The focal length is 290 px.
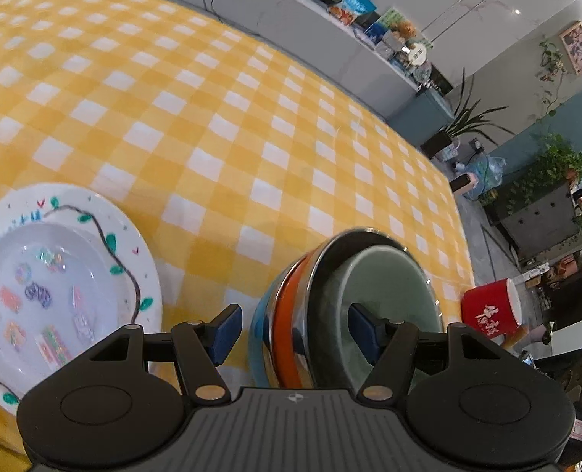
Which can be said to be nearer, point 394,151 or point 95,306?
point 95,306

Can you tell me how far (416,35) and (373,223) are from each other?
1.668 metres

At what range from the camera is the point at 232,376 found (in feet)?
0.557

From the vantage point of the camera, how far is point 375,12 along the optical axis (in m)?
1.234

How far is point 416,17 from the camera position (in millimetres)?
1200

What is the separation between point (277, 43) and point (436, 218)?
1.357 m

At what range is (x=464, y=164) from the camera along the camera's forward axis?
2.056 metres

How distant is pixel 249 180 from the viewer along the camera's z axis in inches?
9.87

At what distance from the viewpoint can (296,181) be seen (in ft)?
0.933

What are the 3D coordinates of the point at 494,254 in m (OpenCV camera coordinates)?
(1.716, 0.145, 1.962)

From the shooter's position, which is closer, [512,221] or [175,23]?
[175,23]

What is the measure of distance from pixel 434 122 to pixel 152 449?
5.519ft

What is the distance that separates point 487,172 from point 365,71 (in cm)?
126.9

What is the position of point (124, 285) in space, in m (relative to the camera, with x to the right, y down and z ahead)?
(-0.096, 0.028, 0.142)

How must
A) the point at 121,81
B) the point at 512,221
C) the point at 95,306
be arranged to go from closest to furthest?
the point at 95,306 → the point at 121,81 → the point at 512,221

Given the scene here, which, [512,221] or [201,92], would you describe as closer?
[201,92]

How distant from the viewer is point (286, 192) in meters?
0.270

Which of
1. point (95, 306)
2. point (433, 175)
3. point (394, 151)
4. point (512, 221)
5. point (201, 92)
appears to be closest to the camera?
point (95, 306)

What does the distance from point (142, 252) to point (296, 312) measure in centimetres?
10.2

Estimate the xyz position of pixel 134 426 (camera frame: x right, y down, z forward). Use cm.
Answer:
(-3.2, 3.9, 4.2)

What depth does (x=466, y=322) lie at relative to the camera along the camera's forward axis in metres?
0.356

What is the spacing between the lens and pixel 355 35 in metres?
1.248

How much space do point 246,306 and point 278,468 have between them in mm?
164
